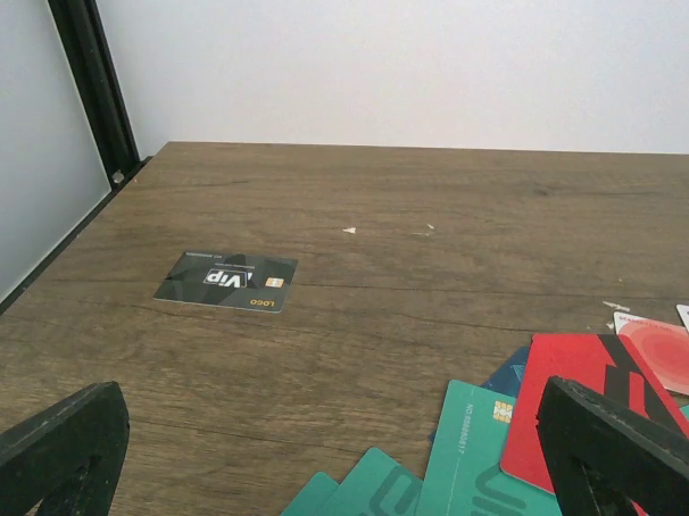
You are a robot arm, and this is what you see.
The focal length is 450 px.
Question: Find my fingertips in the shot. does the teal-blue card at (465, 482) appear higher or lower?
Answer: lower

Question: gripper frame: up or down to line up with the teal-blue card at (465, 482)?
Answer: down

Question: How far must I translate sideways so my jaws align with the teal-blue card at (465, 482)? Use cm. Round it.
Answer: 6 centimeters to the right

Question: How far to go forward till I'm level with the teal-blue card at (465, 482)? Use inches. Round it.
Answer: 2 inches

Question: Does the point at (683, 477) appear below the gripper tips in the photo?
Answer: yes

